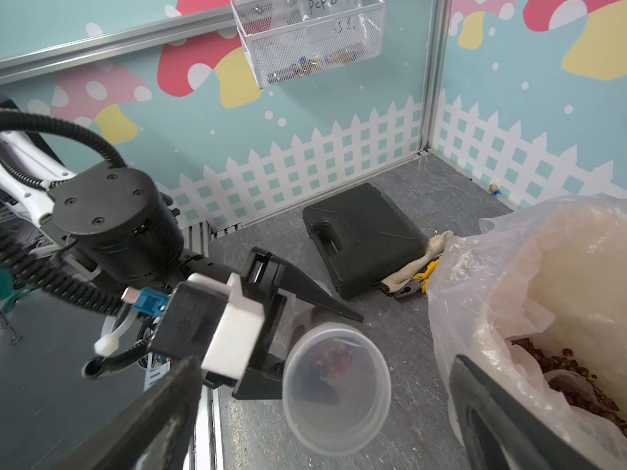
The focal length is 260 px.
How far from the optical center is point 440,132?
31.23 inches

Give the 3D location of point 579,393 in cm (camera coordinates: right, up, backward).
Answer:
(35.0, -19.5, -33.3)

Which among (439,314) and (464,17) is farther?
(464,17)

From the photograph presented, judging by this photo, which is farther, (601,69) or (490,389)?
(601,69)

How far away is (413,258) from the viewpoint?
51.2 centimetres

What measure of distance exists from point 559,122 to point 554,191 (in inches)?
5.35

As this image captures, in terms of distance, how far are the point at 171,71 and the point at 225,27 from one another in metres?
0.137

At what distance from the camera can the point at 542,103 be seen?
0.500 meters

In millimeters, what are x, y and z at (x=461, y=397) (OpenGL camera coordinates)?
(50, -51, -87)

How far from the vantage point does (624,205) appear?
230 millimetres

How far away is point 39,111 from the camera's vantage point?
51.4cm

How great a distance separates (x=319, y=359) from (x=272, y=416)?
0.363 meters

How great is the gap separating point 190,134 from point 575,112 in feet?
2.579

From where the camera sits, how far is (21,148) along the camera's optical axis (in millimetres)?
302

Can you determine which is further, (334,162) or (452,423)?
(334,162)

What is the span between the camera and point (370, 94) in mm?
709

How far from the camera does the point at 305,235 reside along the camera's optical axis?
2.182ft

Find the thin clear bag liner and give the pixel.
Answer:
[484, 292]
